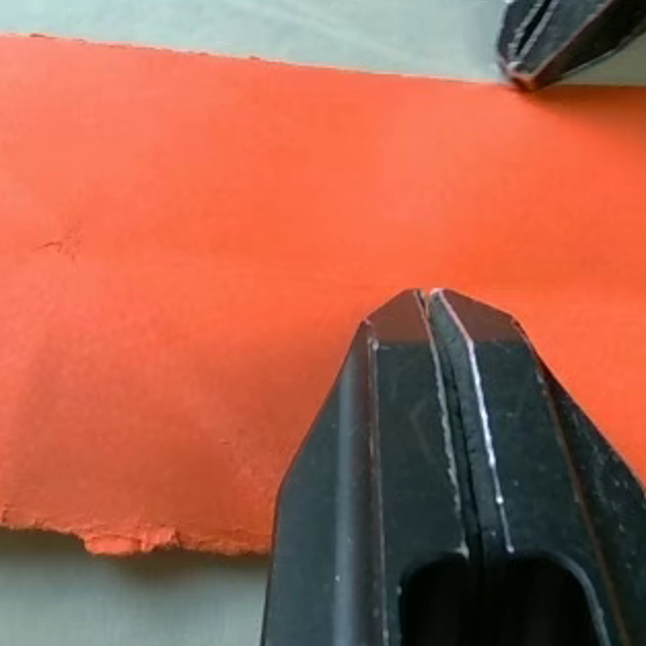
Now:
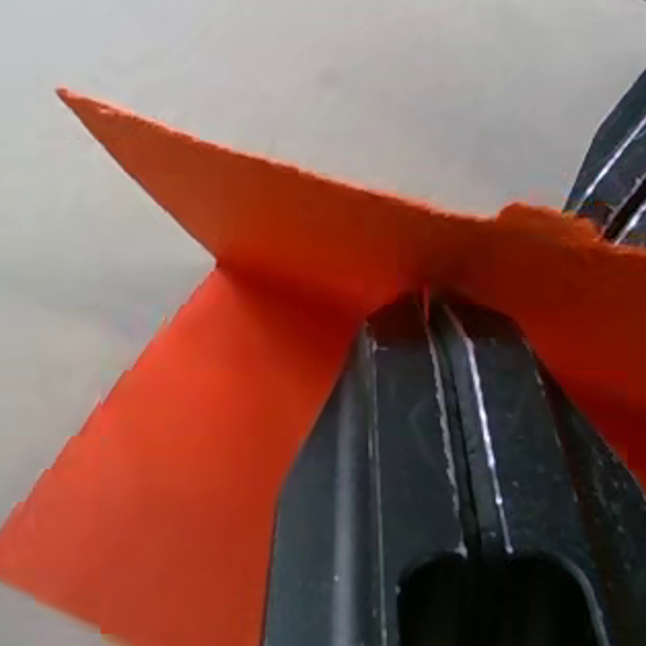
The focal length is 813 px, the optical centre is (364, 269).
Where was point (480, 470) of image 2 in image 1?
on the gripper
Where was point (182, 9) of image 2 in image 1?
out of view
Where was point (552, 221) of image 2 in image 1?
moved
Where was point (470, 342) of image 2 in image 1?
on the gripper
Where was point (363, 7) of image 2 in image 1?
out of view
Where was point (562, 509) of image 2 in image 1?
on the gripper
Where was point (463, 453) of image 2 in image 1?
on the gripper
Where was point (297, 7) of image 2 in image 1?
out of view
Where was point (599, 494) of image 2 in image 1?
on the gripper
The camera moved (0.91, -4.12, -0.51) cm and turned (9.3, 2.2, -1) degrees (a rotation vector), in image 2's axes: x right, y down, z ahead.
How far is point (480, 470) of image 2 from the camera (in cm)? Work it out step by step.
In image 1: it moves with the camera, so can't triangulate
Estimated depth: about 6.4 cm
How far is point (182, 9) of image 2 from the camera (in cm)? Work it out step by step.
In image 1: out of view, so can't triangulate
Estimated depth: about 20.8 cm
